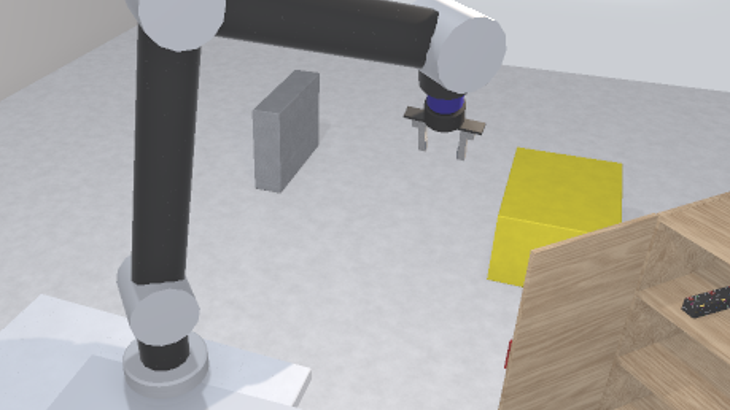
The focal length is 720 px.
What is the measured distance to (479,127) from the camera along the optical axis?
111.3cm

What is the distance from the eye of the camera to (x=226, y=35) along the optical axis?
34.83 inches

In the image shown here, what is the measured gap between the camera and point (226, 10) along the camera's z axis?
855 mm

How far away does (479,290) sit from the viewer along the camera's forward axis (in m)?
2.898

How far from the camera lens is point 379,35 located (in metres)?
0.929

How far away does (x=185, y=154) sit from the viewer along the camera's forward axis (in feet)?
3.093

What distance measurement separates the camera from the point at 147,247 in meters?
0.990

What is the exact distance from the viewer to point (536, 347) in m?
2.003

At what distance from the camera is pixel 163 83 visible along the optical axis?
2.876 feet
